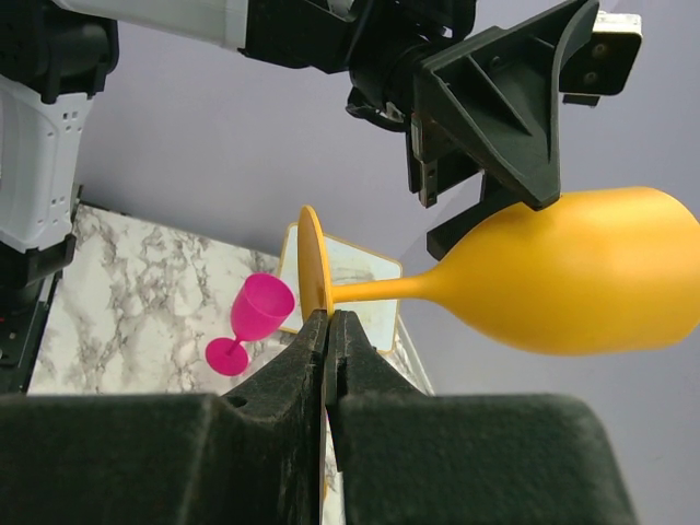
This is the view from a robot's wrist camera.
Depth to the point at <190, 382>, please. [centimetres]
65.1 centimetres.
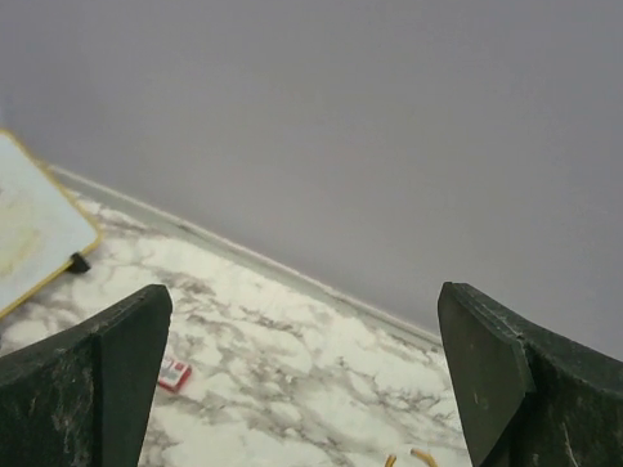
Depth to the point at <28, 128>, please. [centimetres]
87.7 centimetres.
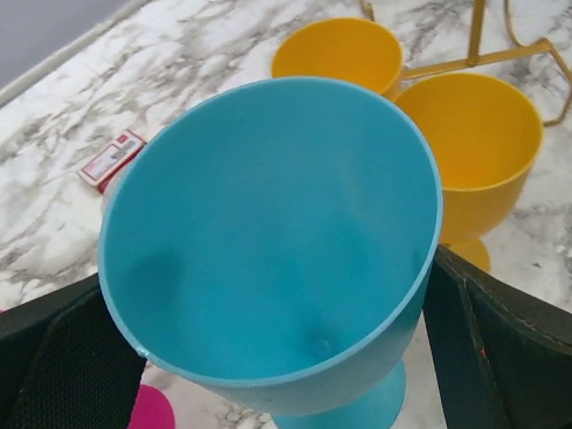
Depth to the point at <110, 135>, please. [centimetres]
53.1 centimetres.
